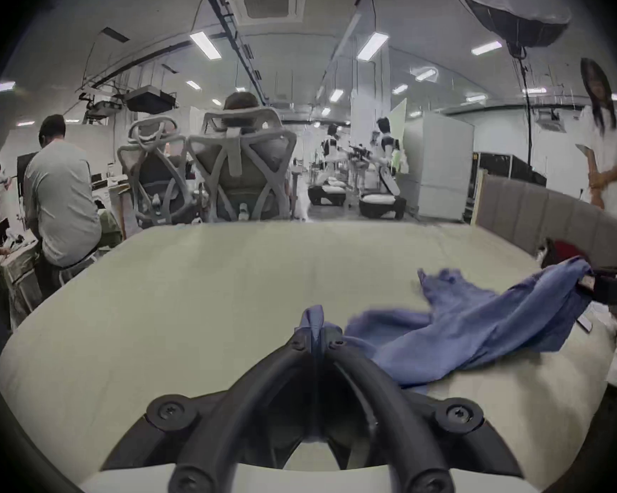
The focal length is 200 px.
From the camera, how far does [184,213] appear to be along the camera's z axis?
1.333 m

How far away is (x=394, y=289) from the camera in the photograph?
441 mm

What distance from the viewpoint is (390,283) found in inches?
18.20

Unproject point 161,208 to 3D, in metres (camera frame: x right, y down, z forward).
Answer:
(-1.026, -0.264, 1.156)

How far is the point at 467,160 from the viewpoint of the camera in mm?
2410

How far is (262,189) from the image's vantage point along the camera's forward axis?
1.000 meters

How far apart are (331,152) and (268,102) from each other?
524.6 cm

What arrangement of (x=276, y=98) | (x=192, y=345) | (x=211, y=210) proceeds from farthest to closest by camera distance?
(x=276, y=98) > (x=211, y=210) > (x=192, y=345)

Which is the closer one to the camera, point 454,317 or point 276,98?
point 454,317

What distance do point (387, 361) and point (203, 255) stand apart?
1.931ft

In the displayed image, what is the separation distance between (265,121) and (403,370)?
0.936m

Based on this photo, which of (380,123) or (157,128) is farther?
(380,123)

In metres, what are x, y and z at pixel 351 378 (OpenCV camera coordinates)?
(0.017, 0.054, 0.069)

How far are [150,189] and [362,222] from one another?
1.366 m

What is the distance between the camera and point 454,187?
8.661 ft

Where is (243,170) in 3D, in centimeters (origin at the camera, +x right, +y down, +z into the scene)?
(-30.6, -35.6, 88.0)

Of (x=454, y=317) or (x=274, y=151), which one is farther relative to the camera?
(x=274, y=151)

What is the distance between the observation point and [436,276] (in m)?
0.464

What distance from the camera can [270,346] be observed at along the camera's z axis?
0.291 meters

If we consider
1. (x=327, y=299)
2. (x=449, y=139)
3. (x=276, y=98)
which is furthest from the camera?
(x=276, y=98)

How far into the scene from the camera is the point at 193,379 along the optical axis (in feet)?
0.712

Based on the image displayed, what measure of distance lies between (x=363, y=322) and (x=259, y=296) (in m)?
0.224

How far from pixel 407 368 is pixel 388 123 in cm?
314.2
